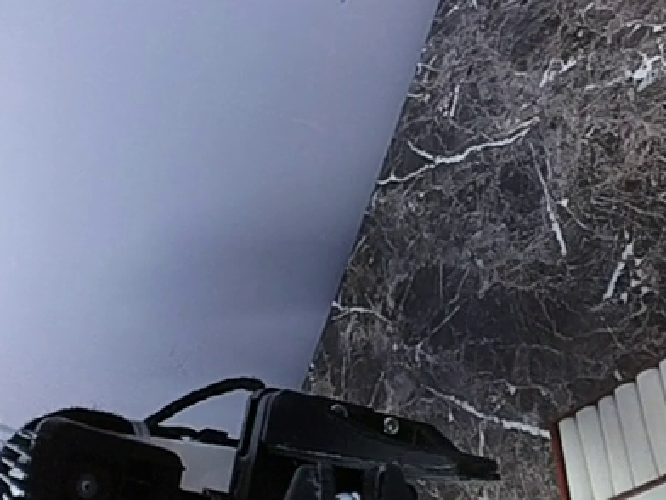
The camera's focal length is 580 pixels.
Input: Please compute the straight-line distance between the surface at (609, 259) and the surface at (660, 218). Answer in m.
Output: 0.045 m
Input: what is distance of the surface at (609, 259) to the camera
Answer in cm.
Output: 34.5 cm
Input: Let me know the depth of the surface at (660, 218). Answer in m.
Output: 0.314 m
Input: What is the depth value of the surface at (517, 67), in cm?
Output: 50.4 cm
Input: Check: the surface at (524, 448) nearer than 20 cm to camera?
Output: no
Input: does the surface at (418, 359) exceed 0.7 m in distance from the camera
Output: no
